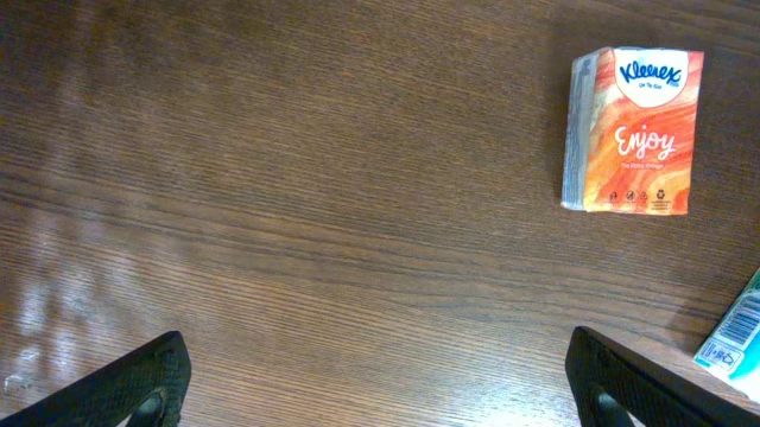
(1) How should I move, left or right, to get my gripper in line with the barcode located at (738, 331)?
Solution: right
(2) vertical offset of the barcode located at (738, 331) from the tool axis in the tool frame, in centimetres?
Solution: 7.4cm down
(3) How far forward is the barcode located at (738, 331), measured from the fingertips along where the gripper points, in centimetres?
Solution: about 8.6cm
